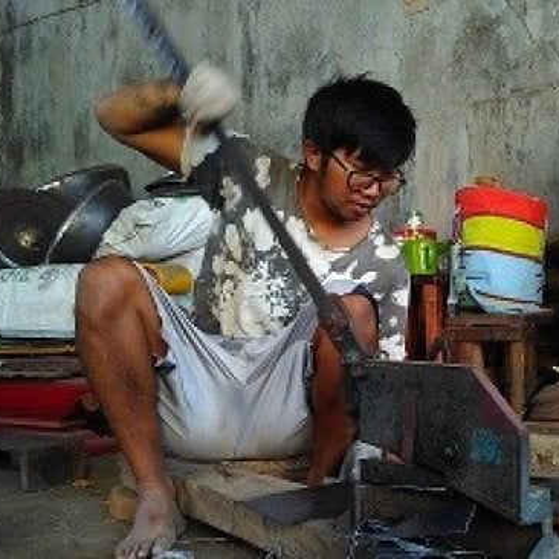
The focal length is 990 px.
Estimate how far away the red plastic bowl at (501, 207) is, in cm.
395.9
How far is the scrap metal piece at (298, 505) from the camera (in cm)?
249.6
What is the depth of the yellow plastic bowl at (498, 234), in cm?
393.4
